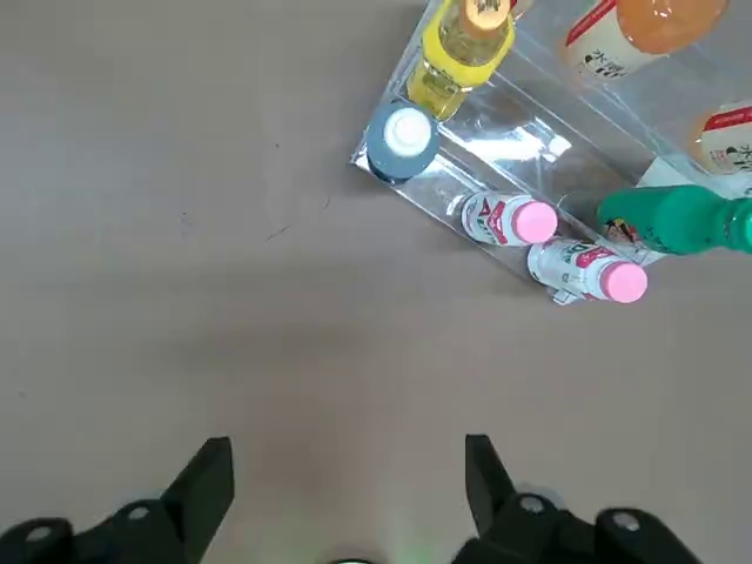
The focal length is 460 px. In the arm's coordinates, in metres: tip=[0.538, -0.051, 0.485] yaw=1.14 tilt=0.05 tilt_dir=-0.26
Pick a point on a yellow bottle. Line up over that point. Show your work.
Yellow bottle: pixel (468, 35)
Going straight down, the gripper lands at: (369, 267)
Gap right in the picture ≈ 0.073 m
Gap up in the picture ≈ 0.194 m
Picture right, in the arm's axes = (cos(yaw), sin(yaw)) = (cos(1.14), sin(1.14)) = (0.418, 0.909)
Picture up, in the arm's axes = (-sin(yaw), cos(yaw)) = (-0.909, 0.418)
Move = gap right * picture right + gap up * picture up = 0.073 * (0.418, 0.909) + 0.194 * (-0.909, 0.418) = (-0.146, 0.147) m
New position = tip + move = (0.538, -0.051) + (-0.146, 0.147) = (0.392, 0.096) m
Length of the move = sqrt((-0.146)^2 + 0.147^2) = 0.207 m
Lined up to begin with (within 0.02 m)? 0.207 >= 0.02, so no
